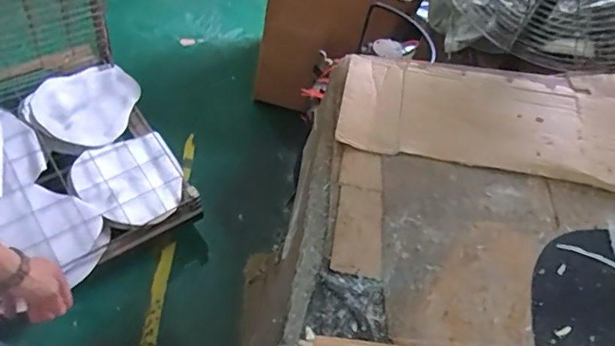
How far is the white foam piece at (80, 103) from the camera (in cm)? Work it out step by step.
Edge pixels: (25, 120), (141, 89)
Physical size ≈ 39.7 cm
Apparent size = √((141 − 25)² + (120 − 89)²) = 120 px
Focal length ≈ 500 px
Distance from the camera = focal length × physical size ÷ apparent size = 500 × 39.7 ÷ 120 = 165.4 cm
